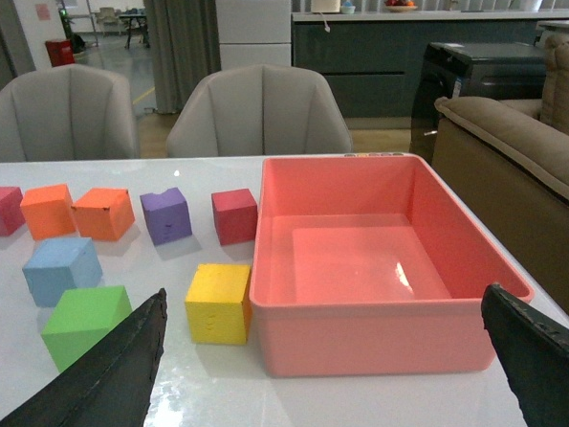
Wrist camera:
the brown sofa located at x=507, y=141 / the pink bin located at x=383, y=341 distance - 115.6 cm
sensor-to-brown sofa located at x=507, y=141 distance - 124.5 cm
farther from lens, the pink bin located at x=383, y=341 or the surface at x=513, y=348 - the pink bin located at x=383, y=341
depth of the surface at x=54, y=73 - 103.0 cm
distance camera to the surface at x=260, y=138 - 107.1 cm
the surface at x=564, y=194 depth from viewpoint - 99.3 cm
